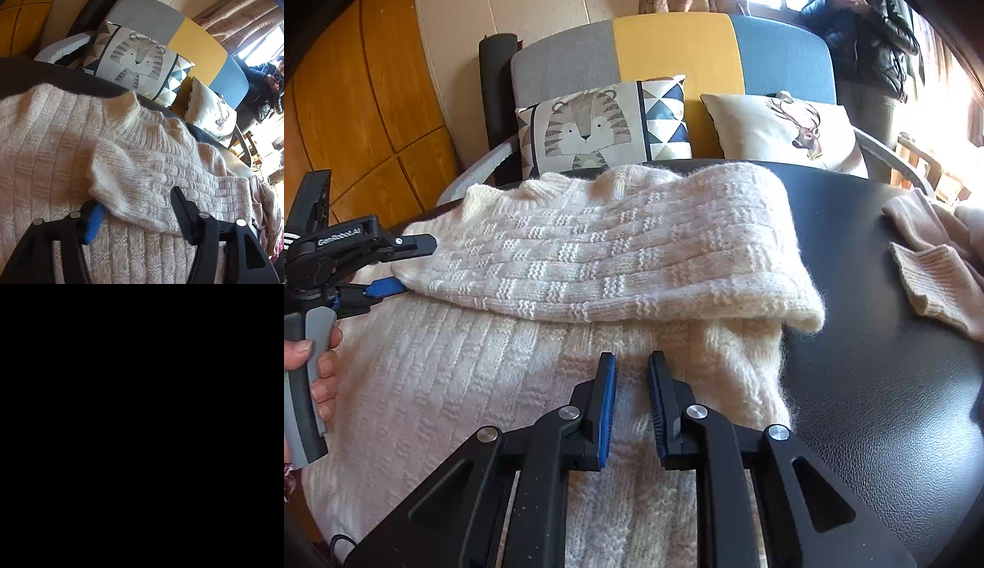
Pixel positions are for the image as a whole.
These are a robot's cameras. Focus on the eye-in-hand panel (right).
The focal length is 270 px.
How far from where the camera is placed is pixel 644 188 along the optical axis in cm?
20.8

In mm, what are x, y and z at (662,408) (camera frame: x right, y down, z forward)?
(11, 38, 79)

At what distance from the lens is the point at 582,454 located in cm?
6.1

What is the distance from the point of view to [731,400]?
0.101 meters

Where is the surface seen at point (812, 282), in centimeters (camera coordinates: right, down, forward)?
(12.8, -0.4, 15.5)

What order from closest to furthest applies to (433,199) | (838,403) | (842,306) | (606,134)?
(838,403) < (842,306) < (606,134) < (433,199)

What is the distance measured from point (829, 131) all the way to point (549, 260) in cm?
85.0

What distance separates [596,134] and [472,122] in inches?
33.73

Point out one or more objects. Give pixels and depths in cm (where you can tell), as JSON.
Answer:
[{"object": "deer cushion", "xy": [787, 127], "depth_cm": 52.7}, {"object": "cream knitted sweater", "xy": [459, 371], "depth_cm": 13.3}, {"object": "tiger cushion", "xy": [591, 127], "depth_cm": 62.7}, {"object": "pinkish knitted garment", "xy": [932, 280]}, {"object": "black table", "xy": [874, 350]}]

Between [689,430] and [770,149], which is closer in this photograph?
[689,430]

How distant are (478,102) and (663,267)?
4.465 feet

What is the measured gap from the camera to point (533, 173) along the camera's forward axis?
69.7 cm

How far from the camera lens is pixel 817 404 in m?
0.104

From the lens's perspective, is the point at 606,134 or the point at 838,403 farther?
the point at 606,134

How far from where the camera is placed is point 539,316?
145mm

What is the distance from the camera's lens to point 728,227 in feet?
0.457

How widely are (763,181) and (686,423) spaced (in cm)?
15.5

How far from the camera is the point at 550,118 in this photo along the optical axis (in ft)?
2.079
